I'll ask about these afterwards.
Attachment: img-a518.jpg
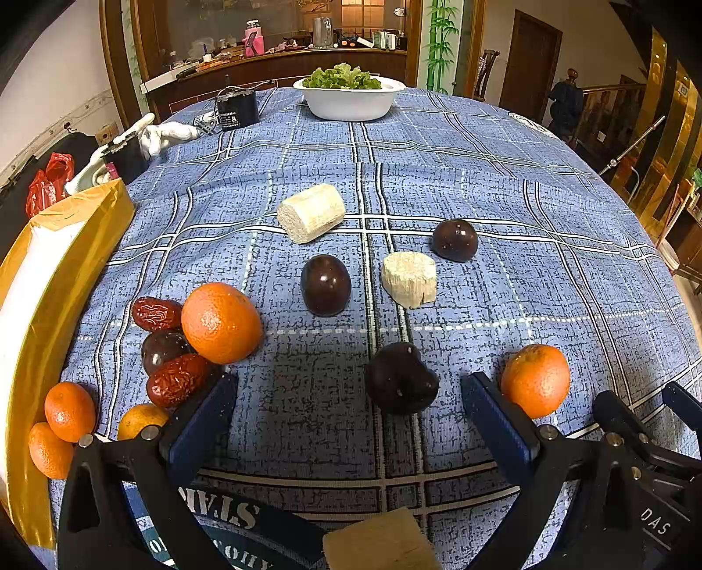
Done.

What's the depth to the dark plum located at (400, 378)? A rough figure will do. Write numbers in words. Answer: ninety-two millimetres
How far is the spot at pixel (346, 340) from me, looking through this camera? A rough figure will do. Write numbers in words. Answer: one hundred twenty-two millimetres
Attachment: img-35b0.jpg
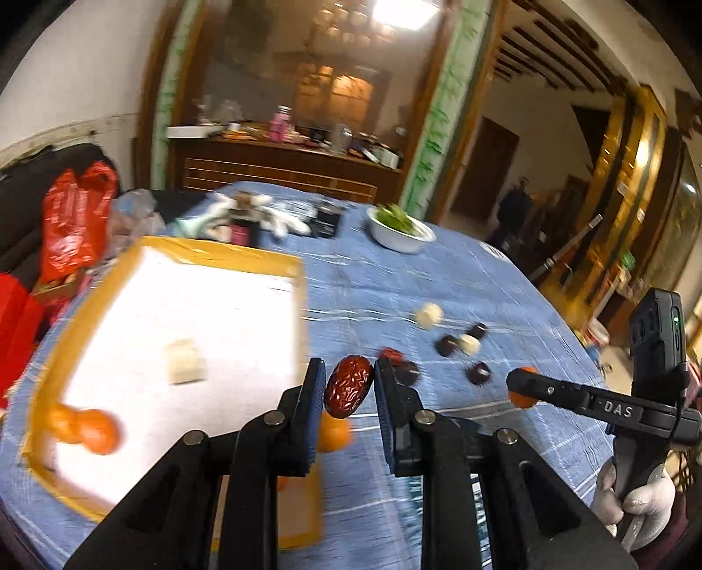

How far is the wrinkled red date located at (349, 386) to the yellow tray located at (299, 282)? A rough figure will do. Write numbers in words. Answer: two hundred fifteen millimetres
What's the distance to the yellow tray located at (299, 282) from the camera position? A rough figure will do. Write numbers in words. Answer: three hundred twelve millimetres
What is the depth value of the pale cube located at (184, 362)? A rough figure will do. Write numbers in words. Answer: one hundred eighty millimetres
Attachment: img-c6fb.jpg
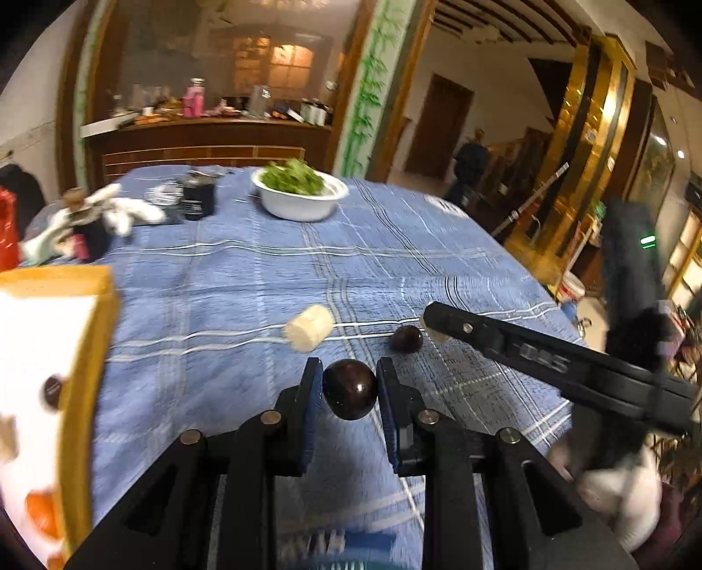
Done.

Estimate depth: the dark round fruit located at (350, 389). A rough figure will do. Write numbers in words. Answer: one hundred ten millimetres
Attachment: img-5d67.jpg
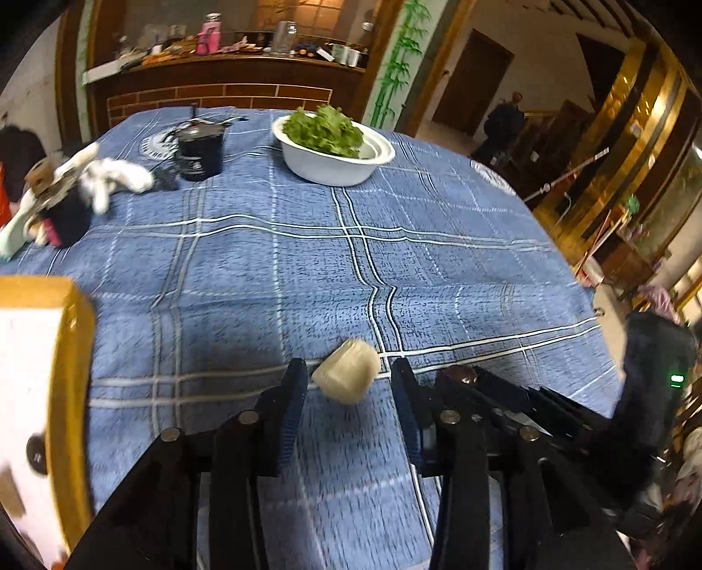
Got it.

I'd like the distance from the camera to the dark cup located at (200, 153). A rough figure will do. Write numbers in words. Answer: two hundred twenty-four millimetres
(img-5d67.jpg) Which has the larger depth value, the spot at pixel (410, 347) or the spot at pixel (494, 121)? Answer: the spot at pixel (494, 121)
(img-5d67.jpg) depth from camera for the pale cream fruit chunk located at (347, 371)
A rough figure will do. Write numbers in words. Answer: one hundred forty-three millimetres
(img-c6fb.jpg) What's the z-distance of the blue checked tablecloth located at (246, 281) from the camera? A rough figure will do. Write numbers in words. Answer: two hundred fifty-two millimetres
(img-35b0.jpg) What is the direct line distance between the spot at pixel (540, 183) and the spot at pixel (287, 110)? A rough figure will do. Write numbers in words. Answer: five thousand forty-five millimetres
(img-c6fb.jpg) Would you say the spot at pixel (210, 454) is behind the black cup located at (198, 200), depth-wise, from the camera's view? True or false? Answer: false
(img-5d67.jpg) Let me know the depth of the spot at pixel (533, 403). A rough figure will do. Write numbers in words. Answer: one hundred forty-seven millimetres
